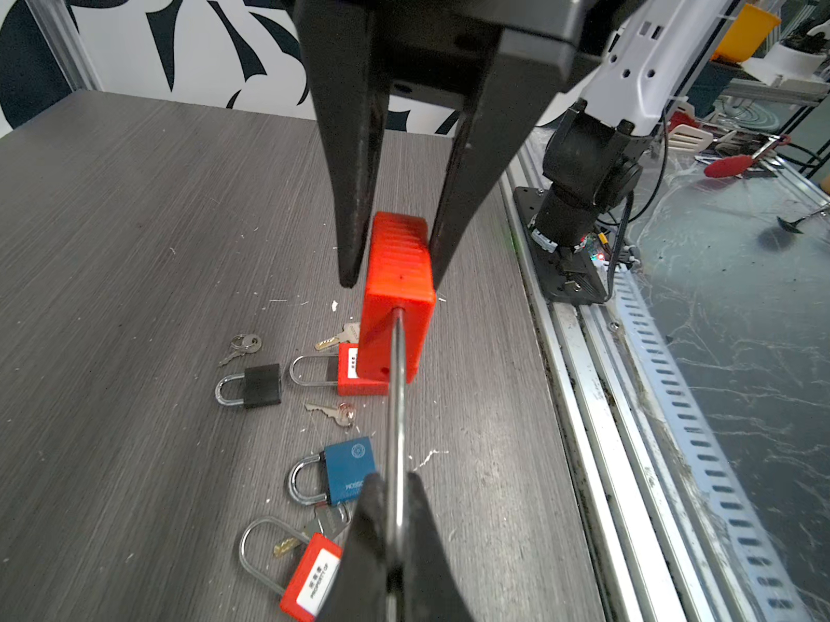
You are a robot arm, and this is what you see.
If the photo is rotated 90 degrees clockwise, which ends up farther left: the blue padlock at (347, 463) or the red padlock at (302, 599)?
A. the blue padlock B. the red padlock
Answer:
B. the red padlock
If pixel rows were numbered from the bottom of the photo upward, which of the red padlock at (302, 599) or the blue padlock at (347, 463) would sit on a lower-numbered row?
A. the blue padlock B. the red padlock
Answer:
B. the red padlock
